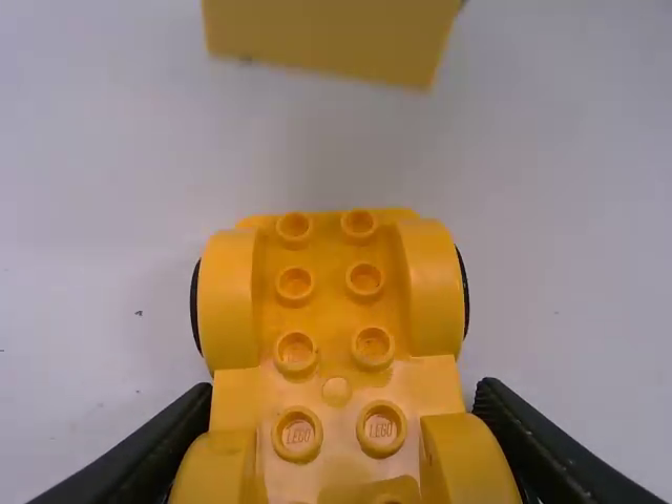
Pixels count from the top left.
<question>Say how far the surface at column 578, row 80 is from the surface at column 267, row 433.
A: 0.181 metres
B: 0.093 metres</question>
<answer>A</answer>
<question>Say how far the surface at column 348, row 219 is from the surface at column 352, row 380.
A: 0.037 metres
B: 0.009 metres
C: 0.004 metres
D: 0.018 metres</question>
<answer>A</answer>
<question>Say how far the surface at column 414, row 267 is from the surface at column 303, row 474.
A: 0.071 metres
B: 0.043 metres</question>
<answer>B</answer>
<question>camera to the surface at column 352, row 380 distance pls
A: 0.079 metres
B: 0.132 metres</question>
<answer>A</answer>
